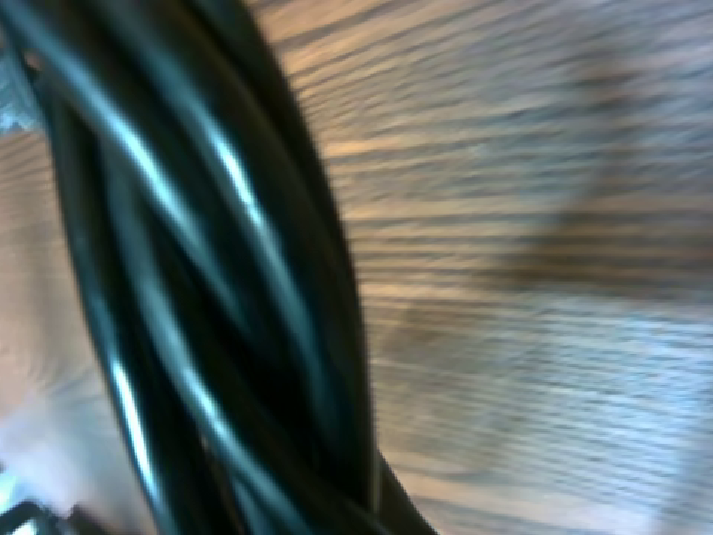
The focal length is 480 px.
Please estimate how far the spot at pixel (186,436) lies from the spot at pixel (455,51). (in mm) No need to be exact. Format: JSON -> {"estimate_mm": 81}
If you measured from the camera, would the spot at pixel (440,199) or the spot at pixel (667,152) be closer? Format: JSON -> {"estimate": "spot at pixel (667,152)"}
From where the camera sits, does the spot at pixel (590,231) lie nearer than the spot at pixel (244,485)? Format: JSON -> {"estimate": false}
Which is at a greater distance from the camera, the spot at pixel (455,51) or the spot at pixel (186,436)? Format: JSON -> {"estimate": "spot at pixel (455,51)"}
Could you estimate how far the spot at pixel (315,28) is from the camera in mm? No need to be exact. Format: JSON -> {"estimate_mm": 107}
